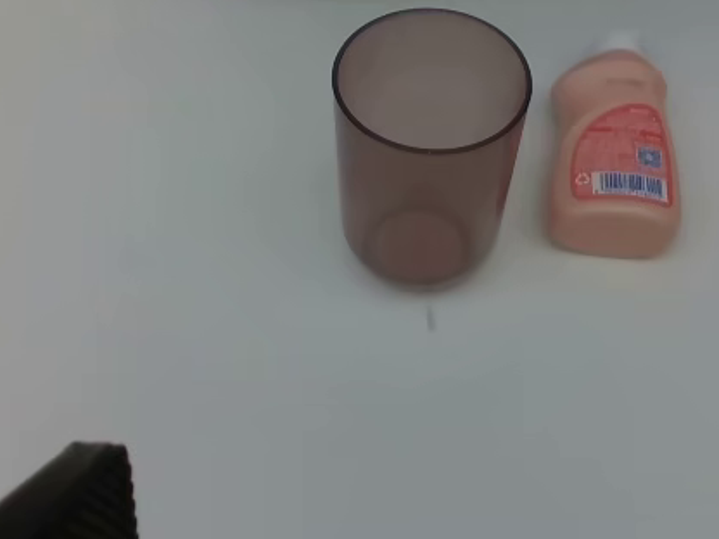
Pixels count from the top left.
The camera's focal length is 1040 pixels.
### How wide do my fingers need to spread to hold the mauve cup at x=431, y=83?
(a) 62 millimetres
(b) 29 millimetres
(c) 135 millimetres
(a)

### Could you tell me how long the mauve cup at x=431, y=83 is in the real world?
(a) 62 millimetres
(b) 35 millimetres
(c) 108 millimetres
(c)

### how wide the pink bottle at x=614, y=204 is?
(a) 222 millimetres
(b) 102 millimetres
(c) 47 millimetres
(c)

